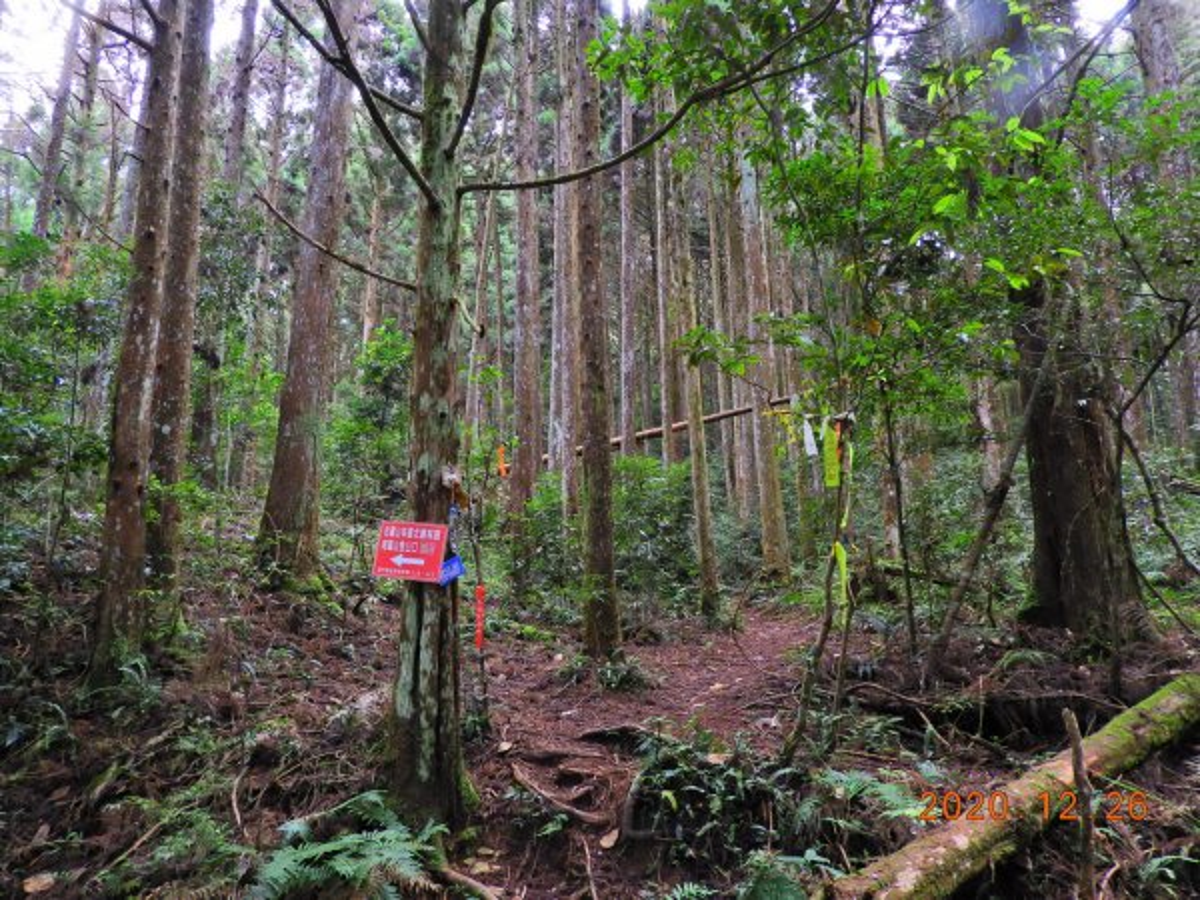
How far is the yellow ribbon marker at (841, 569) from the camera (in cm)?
333.2
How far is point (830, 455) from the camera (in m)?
3.469
